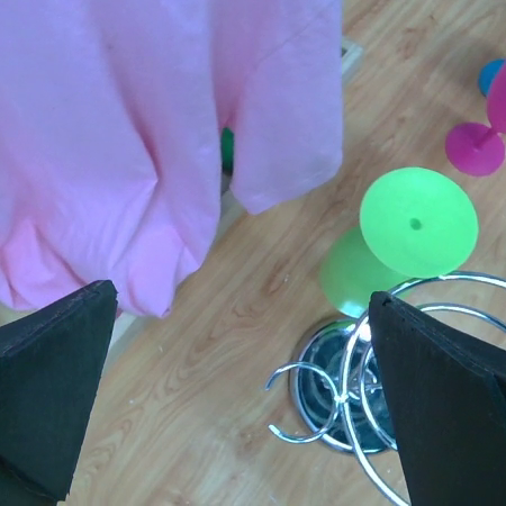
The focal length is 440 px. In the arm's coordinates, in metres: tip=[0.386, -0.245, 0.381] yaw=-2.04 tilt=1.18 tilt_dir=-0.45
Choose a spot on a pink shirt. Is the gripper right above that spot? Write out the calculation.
Pink shirt: at (55, 104)
Where the gripper would land: (256, 355)
Offset right in the picture ≈ -0.136 m
Offset up in the picture ≈ 0.149 m
Picture right, in the arm's axes = (cos(yaw), sin(yaw)) = (cos(-2.04), sin(-2.04)) = (-0.452, -0.892)
Picture up, in the arm's axes = (-sin(yaw), cos(yaw)) = (0.892, -0.452)
Move = offset right * picture right + offset up * picture up = -0.136 * (-0.452, -0.892) + 0.149 * (0.892, -0.452) = (0.194, 0.054) m
Target = tip + move = (0.386, -0.245) + (0.194, 0.054) = (0.580, -0.191) m
Distance to move = sqrt(0.194^2 + 0.054^2) = 0.201 m
Lined up (within 0.02 m)? 0.201 >= 0.02, so no
